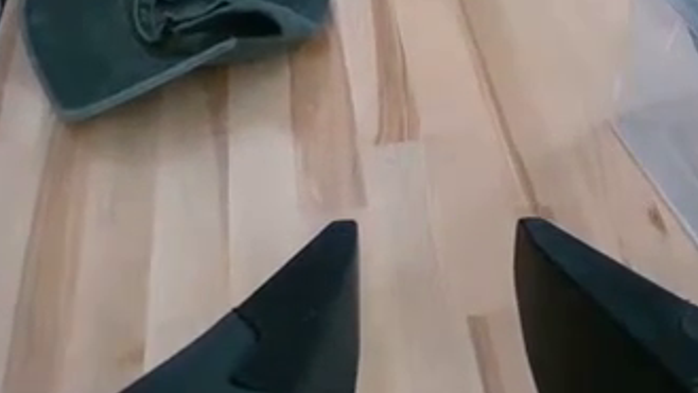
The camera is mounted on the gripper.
Tell me how far into the scene the green hat @ (168, 11) sits, measured from the camera. Roughly is fine.

536 mm

Let me know the depth of the spot at pixel (379, 336). Roughly is fine.

391 mm

Can you tell me which is farther away, the spot at pixel (552, 258) or the spot at pixel (48, 202)?

the spot at pixel (48, 202)

Which is closer: the spot at pixel (414, 109), the spot at pixel (32, 306)?

the spot at pixel (32, 306)

What's the distance to the spot at pixel (181, 64) from the camera position? Roughly is fine.

469 mm

Determine the distance from the green hat @ (168, 11) to the spot at pixel (552, 258). Roughly is fine.

496 mm

How far does the spot at pixel (318, 292) lie from the point of view of this shot? Roughly is fine.

81 mm

Please estimate how far the spot at pixel (379, 336) lies from the spot at pixel (181, 64). Roughly is fine.

225 mm

